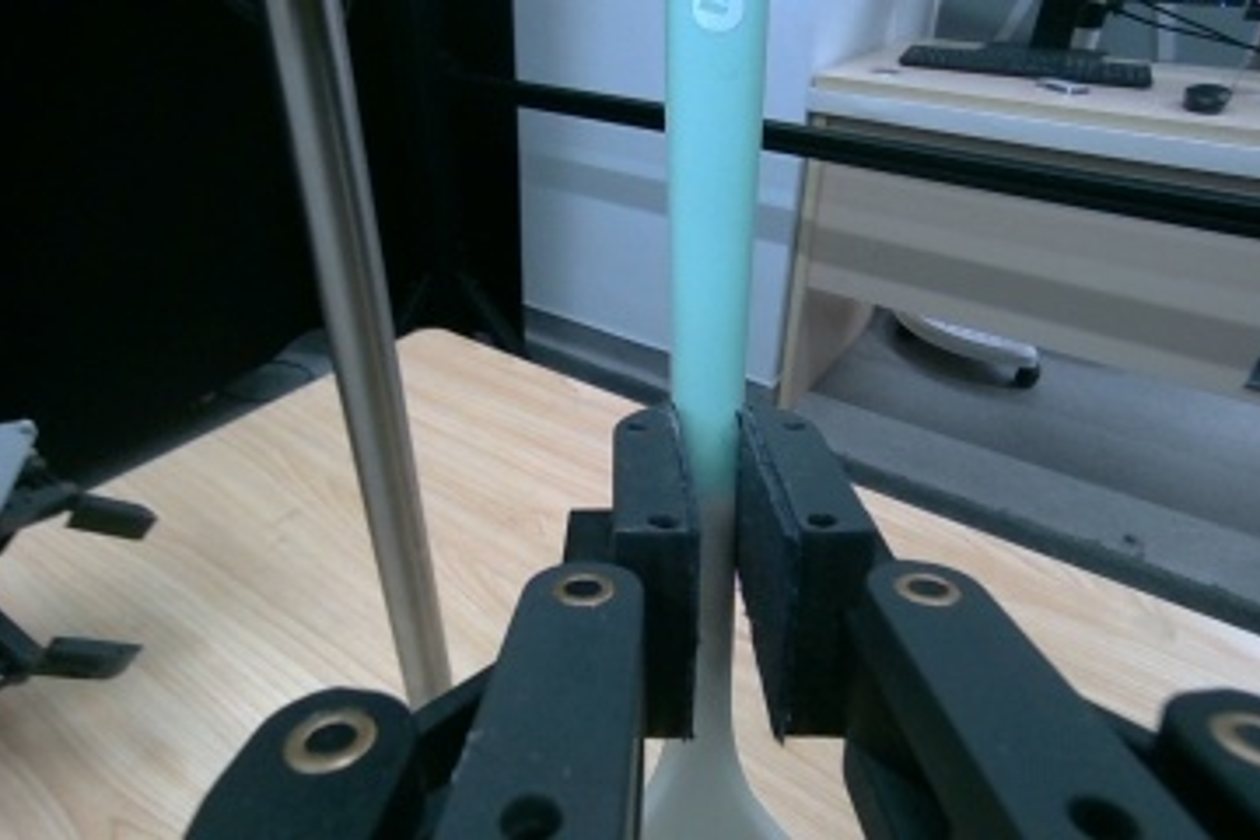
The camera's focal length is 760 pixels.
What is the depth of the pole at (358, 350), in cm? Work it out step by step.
Physical span ≈ 1.7 cm
Opposite edges: (334, 355), (393, 345)
Span in the image = √((393 - 334)² + (355 - 345)²) = 60 px
Distance = focal length · physical span / span in the image = 760 · 1.7 / 60 = 21.5 cm
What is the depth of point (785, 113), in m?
1.413
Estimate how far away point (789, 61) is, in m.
1.368
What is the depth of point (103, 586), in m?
0.499
